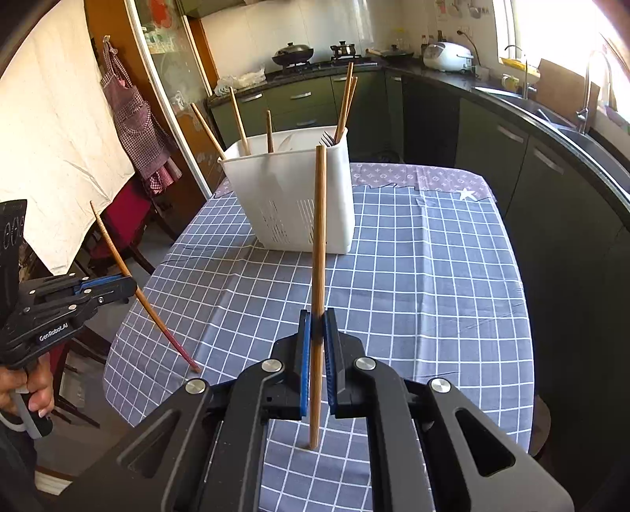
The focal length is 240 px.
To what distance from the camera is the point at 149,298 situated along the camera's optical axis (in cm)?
34.9

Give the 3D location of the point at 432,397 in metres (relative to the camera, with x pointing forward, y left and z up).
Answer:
(0.061, -0.038, -0.044)

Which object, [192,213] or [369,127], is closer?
[192,213]

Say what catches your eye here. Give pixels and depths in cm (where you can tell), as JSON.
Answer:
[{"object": "pale chopstick", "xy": [319, 252]}, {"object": "basket", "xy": [291, 197], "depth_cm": 26.5}, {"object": "dark chopstick", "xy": [146, 303]}]

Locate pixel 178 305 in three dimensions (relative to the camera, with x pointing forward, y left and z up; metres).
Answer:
(0.327, 0.206, -0.070)

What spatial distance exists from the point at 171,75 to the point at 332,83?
1.057 metres

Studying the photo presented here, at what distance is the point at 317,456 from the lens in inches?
6.89

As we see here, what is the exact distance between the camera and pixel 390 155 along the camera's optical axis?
1.769 metres

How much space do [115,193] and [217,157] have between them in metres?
0.830

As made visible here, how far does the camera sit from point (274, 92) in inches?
53.93

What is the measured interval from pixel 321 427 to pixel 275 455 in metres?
0.056

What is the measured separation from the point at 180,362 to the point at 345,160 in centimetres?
31.5

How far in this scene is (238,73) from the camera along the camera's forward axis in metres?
1.569

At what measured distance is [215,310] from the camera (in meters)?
0.307

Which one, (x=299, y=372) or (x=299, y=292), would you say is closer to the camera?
(x=299, y=372)

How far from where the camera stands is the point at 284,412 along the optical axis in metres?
0.067

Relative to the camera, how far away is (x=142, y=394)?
23.6 centimetres

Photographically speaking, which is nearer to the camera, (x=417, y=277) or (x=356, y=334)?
(x=356, y=334)
